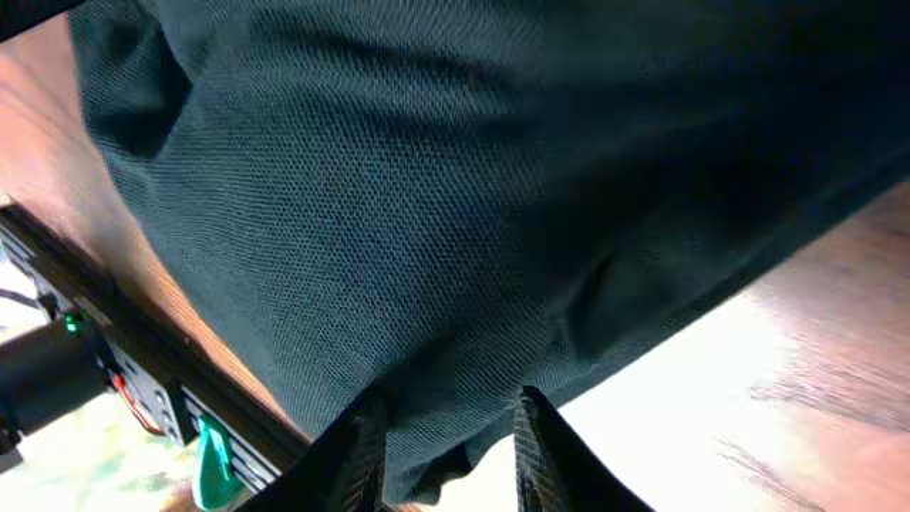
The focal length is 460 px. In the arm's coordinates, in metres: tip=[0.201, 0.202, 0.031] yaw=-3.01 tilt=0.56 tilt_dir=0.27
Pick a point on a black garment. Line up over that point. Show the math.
Black garment: at (457, 189)
Where the gripper would land: (462, 408)
Offset right in the picture ≈ -0.003 m
Offset up in the picture ≈ 0.048 m
Picture right, in the arm's axes = (cos(yaw), sin(yaw)) = (cos(-3.01), sin(-3.01)) = (-0.991, -0.131)
Picture up, in the arm's axes = (-sin(yaw), cos(yaw)) = (0.131, -0.991)
Move = offset right × picture right + offset up × picture up = -0.003 × (-0.991, -0.131) + 0.048 × (0.131, -0.991) = (0.009, -0.047) m
Target = tip + move = (0.201, 0.202) + (0.009, -0.047) = (0.210, 0.155) m
Length of the move = √(0.009² + (-0.047)²) = 0.048 m
Lined up to begin with (within 0.02 m)? 0.048 ≥ 0.02, so no
